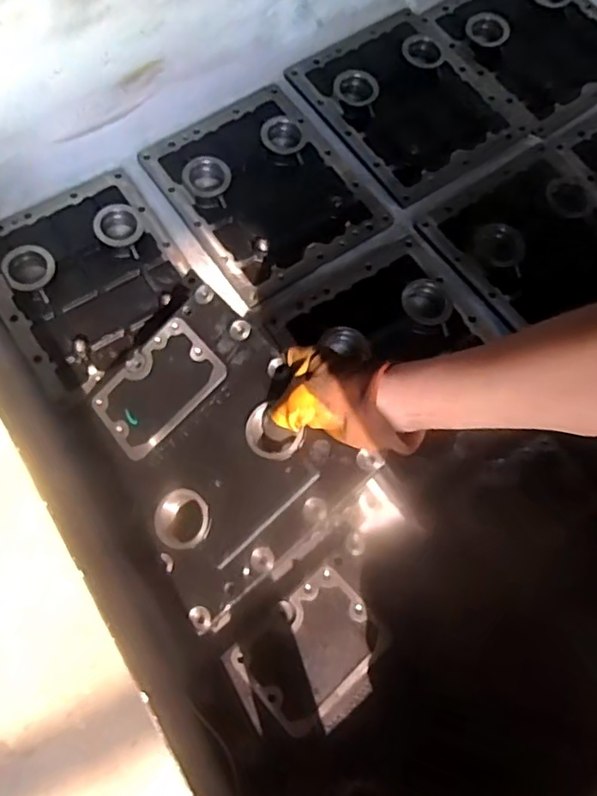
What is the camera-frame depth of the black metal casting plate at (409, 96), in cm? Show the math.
Edge pixels: (351, 36), (470, 169)
Actual span across the line of sight ≈ 22.8 cm
Apparent span = sqrt((470 - 351)^2 + (169 - 36)^2) = 178 px
Focal length ≈ 620 px
Depth = focal length * actual span / apparent span = 620 * 22.8 / 178 = 79.4 cm
